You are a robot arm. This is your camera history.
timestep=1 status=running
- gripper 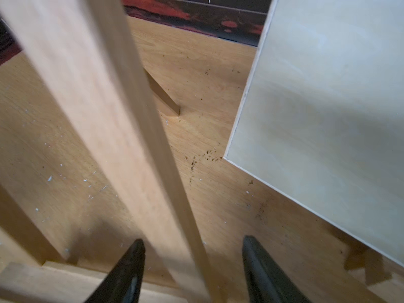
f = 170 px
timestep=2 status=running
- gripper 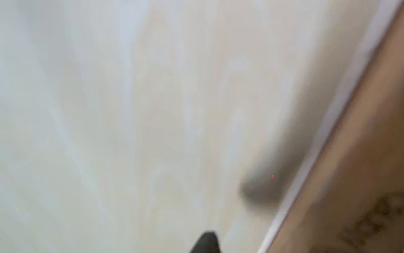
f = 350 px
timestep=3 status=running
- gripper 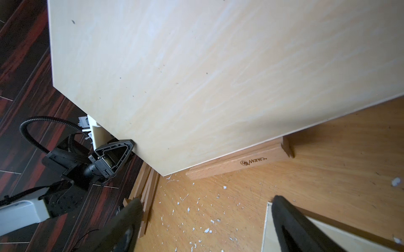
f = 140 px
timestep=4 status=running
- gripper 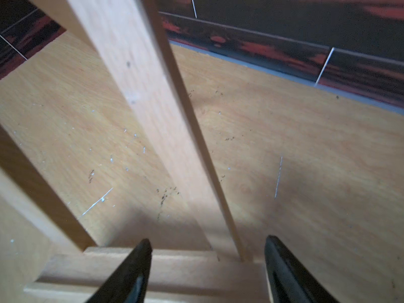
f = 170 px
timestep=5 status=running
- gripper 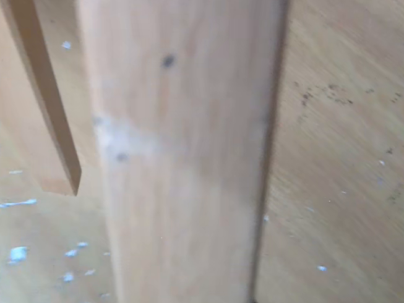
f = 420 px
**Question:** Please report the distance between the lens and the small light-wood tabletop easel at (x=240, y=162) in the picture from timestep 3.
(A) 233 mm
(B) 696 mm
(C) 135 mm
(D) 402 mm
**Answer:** (A) 233 mm

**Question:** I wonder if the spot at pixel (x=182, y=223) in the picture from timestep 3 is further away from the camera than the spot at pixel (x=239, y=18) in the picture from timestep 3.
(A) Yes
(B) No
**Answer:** (A) Yes

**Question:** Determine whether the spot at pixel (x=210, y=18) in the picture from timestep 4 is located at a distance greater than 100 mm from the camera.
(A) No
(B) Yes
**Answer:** (B) Yes

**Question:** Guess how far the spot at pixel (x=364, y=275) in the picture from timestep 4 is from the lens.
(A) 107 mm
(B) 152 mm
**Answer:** (B) 152 mm

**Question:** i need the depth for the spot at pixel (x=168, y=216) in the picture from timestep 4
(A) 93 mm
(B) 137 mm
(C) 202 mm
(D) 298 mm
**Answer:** (C) 202 mm

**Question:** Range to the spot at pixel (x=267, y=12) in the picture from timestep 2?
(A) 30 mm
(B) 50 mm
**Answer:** (B) 50 mm

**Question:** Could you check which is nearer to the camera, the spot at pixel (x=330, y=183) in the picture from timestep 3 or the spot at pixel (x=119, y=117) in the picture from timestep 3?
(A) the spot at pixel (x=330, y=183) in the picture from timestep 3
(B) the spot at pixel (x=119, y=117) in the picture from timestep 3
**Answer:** (A) the spot at pixel (x=330, y=183) in the picture from timestep 3

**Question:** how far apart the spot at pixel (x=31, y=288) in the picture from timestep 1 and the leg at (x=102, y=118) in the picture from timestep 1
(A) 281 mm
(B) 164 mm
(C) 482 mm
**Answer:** (B) 164 mm

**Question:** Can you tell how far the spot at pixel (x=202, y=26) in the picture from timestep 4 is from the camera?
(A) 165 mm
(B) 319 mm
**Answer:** (B) 319 mm

